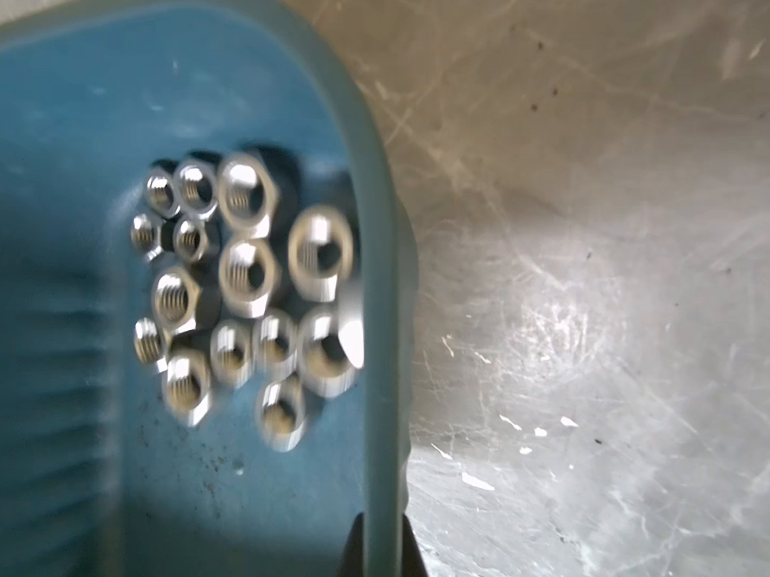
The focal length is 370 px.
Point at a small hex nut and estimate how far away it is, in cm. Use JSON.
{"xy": [184, 305], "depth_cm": 14.7}
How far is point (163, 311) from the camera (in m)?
0.146
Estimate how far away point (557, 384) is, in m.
0.151
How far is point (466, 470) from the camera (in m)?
0.190
